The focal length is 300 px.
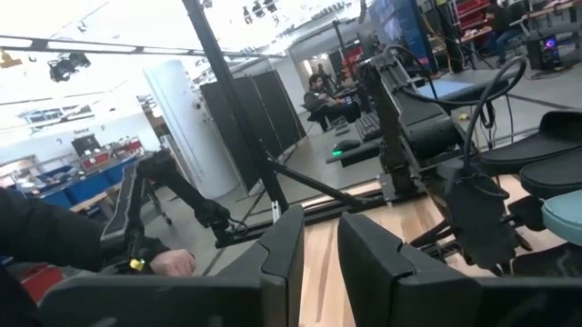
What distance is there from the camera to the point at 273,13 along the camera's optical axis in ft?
15.94

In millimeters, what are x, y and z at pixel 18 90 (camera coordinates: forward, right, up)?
(3976, -3720, 1004)

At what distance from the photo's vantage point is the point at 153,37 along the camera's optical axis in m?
4.08

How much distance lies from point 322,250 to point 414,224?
0.764 ft

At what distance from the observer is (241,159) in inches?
143.10

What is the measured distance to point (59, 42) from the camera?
10.852 ft

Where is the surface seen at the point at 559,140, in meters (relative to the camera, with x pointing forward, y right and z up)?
(0.445, 0.408, 0.036)

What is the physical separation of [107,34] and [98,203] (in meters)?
2.25

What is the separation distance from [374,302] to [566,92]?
4.45 m

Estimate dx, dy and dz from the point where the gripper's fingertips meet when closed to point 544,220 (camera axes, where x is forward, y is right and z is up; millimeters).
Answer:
(209, 264, -43)

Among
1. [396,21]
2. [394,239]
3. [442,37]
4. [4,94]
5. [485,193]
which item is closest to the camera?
[394,239]

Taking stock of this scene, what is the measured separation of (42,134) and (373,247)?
5.44 metres

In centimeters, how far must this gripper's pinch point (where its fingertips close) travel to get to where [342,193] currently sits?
79.1

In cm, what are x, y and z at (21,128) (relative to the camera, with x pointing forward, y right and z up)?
(400.7, -371.5, 48.9)

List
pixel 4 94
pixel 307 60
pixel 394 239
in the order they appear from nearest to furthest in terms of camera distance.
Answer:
1. pixel 394 239
2. pixel 4 94
3. pixel 307 60

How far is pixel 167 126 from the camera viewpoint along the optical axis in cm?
446.8

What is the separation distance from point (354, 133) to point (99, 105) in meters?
4.56

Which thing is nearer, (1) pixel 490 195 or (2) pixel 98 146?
(1) pixel 490 195

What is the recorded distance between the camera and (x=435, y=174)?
0.40 m

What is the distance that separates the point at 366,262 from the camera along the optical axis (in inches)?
2.96

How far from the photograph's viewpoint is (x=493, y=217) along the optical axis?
0.35 m

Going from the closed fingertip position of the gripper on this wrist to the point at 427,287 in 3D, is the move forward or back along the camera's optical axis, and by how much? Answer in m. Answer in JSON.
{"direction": "back", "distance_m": 0.060}

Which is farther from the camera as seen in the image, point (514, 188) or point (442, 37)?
point (442, 37)

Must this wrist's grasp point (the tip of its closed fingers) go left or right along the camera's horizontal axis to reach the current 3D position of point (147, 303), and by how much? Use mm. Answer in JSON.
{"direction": "left", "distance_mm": 28}

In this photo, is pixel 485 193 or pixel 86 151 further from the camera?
pixel 86 151

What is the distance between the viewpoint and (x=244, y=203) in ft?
13.83

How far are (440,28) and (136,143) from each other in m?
4.64
